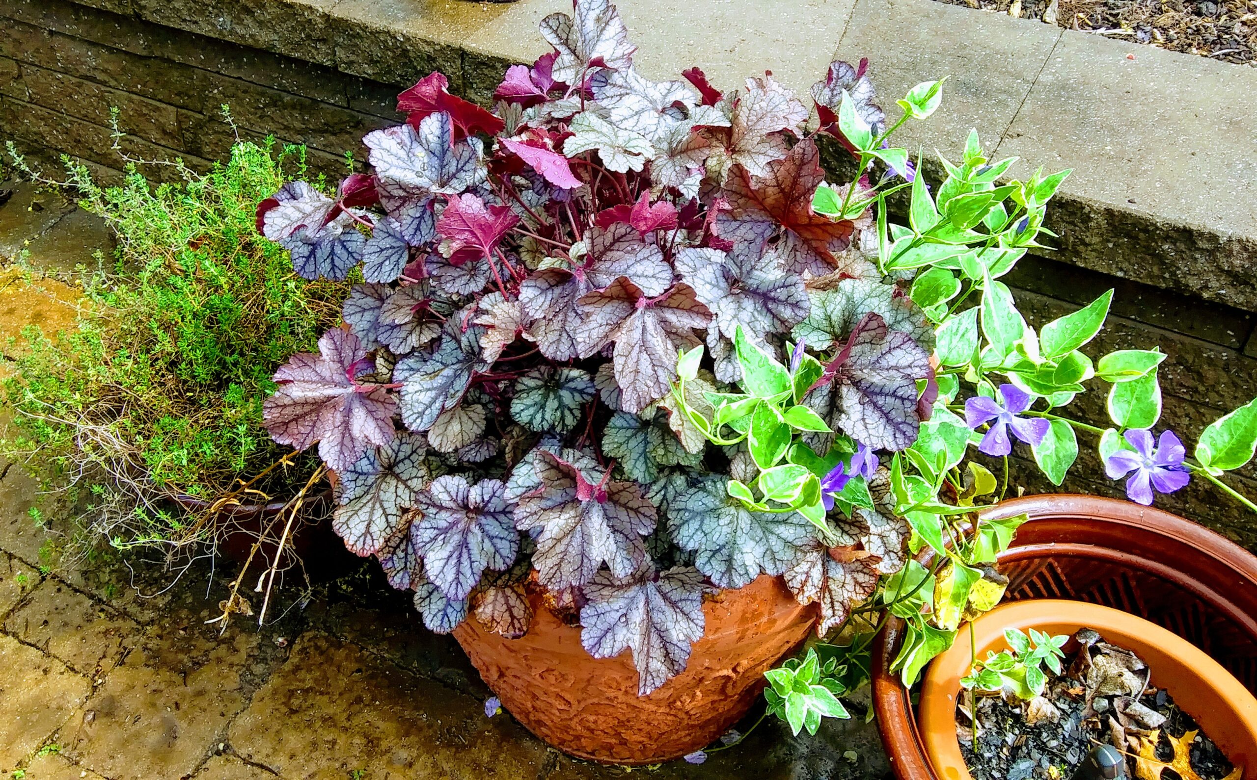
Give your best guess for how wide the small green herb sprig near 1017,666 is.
The span of the small green herb sprig near 1017,666 from edge to edge is 0.058 m.
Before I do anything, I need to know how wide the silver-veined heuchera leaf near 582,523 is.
The width across the silver-veined heuchera leaf near 582,523 works out to 0.092 m.
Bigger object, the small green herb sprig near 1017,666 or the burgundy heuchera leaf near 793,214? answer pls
Of the two objects, the small green herb sprig near 1017,666 and the burgundy heuchera leaf near 793,214, the larger is the burgundy heuchera leaf.
